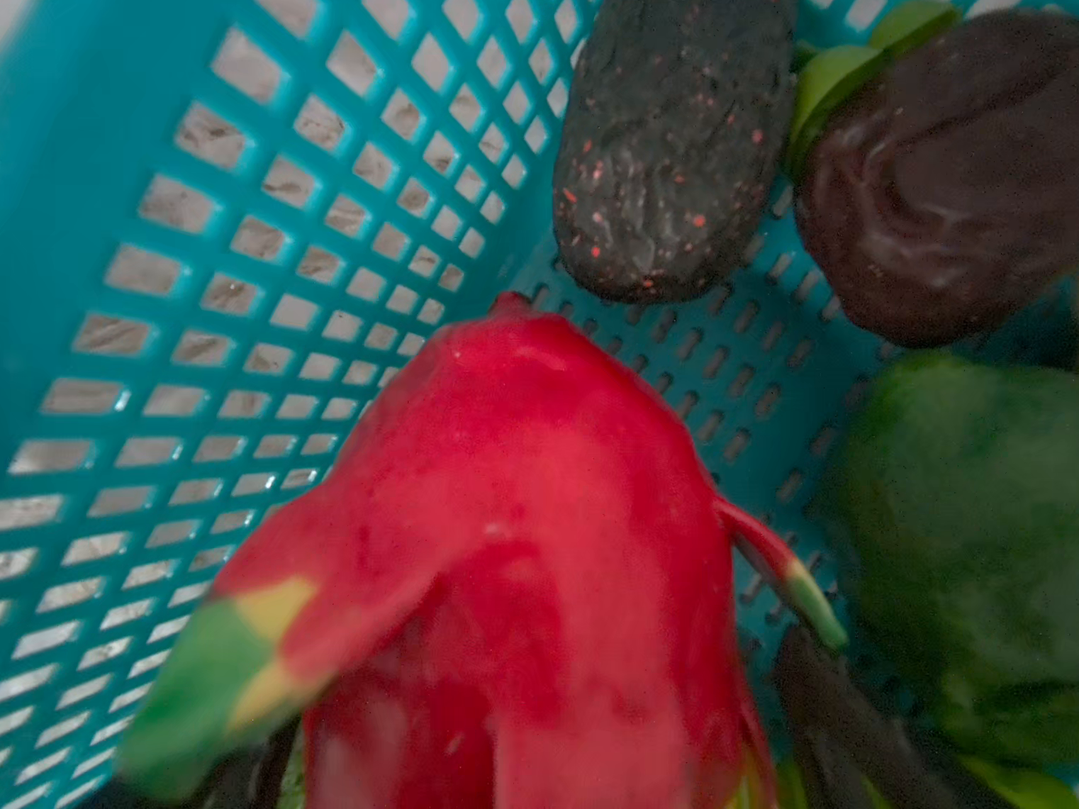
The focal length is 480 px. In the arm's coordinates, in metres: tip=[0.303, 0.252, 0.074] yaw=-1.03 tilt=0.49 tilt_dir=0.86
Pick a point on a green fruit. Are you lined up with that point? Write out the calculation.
Green fruit: pixel (1023, 547)
Going straight down, the gripper lands at: (541, 642)
Offset right in the image ≈ 0.083 m
Offset up in the image ≈ 0.024 m
Image right, in the arm's axes = (cos(yaw), sin(yaw)) = (cos(-1.03), sin(-1.03)) = (0.515, -0.857)
Image up, in the arm's axes = (-sin(yaw), cos(yaw)) = (0.857, 0.515)
Move = offset right × image right + offset up × image up = 0.083 × (0.515, -0.857) + 0.024 × (0.857, 0.515) = (0.063, -0.059) m
New position = tip + move = (0.303, 0.252) + (0.063, -0.059) = (0.366, 0.193) m
Distance to move = √(0.063² + (-0.059)²) = 0.086 m
Lined up (within 0.02 m)? 0.086 ≥ 0.02, so no
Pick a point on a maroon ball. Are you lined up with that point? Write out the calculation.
Maroon ball: pixel (978, 179)
Going straight down, the gripper lands at: (541, 642)
Offset right in the image ≈ 0.080 m
Offset up in the image ≈ 0.085 m
Image right, in the arm's axes = (cos(yaw), sin(yaw)) = (cos(-1.03), sin(-1.03)) = (0.515, -0.857)
Image up, in the arm's axes = (-sin(yaw), cos(yaw)) = (0.857, 0.515)
Move = offset right × image right + offset up × image up = 0.080 × (0.515, -0.857) + 0.085 × (0.857, 0.515) = (0.114, -0.025) m
New position = tip + move = (0.303, 0.252) + (0.114, -0.025) = (0.417, 0.227) m
Distance to move = √(0.114² + (-0.025)²) = 0.117 m
Lined up (within 0.02 m)? 0.117 ≥ 0.02, so no
